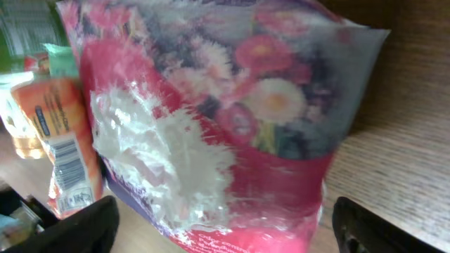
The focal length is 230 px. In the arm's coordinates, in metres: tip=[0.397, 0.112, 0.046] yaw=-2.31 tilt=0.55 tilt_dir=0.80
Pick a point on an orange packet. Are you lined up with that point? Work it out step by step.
Orange packet: pixel (49, 98)
Where the gripper would land: (222, 209)
Error right in the image ≈ -0.089 m
Error up in the image ≈ 0.038 m
Image right, in the arm's axes = (cos(yaw), sin(yaw)) = (cos(-2.31), sin(-2.31)) = (-0.674, -0.739)
Image up, in the arm's axes = (-sin(yaw), cos(yaw)) = (0.739, -0.674)
Move = error right × image right + error up × image up = -0.089 × (-0.674, -0.739) + 0.038 × (0.739, -0.674) = (0.088, 0.040) m
Goal = tip + move = (0.397, 0.112) + (0.088, 0.040) = (0.485, 0.152) m
Length of the move = √(0.088² + 0.040²) = 0.097 m
Lined up (within 0.02 m)? 0.097 ≥ 0.02, so no
